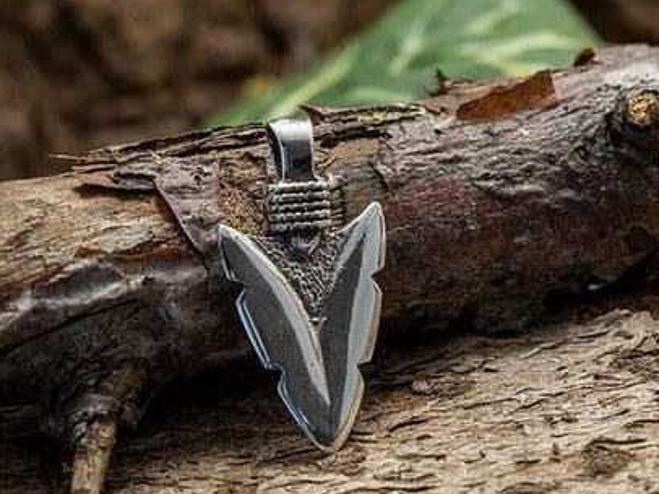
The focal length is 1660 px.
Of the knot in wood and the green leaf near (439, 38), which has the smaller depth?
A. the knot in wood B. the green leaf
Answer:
A. the knot in wood
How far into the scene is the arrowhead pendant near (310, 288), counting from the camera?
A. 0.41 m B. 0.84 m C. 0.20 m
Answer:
C. 0.20 m
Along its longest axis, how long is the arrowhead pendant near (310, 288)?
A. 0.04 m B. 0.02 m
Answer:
A. 0.04 m
